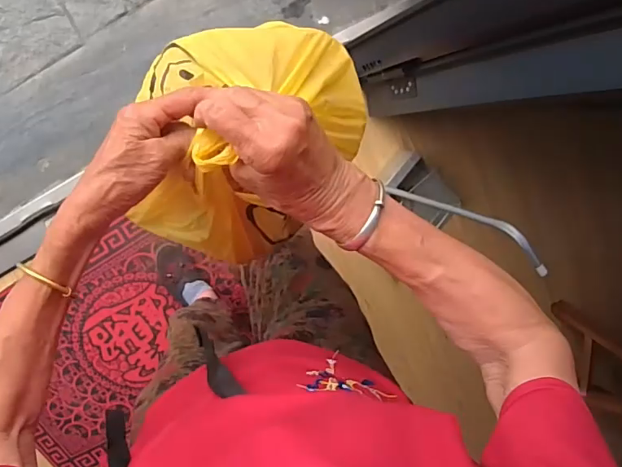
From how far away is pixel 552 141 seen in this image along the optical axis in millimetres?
1424

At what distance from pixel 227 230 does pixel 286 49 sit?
0.170 m

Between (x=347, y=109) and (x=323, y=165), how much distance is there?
0.444ft

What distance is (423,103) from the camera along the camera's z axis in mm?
1036

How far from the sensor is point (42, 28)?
1066 millimetres

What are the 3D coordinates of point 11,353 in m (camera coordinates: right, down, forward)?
(-0.211, 0.093, 0.310)

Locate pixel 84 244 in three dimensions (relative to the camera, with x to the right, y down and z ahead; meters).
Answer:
(-0.162, 0.011, 0.338)

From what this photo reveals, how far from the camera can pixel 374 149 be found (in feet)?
4.339

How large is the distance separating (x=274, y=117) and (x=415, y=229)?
135 mm

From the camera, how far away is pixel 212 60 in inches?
16.05

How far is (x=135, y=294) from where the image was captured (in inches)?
48.40

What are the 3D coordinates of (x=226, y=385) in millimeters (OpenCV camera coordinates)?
(-69, 130, 412)

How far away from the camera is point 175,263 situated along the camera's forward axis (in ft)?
3.918

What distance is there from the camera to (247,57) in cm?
40.7

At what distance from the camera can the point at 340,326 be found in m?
0.612

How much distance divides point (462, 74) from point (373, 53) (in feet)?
0.716
